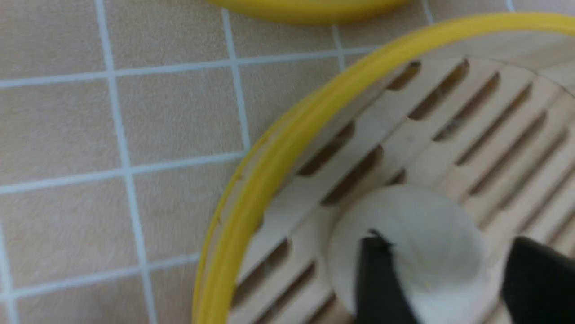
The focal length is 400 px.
viewer distance to the point at 26,100:
0.155 meters
the point at 250,256 to the point at 392,16 straight line:
0.130 meters
estimated depth of the point at 372,182:
0.155 meters
